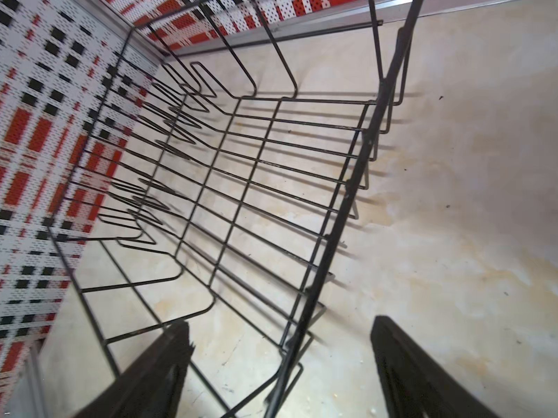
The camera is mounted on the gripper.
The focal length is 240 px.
- required lateral move for the rack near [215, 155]: Left.
- camera range to the rack: 36 cm.
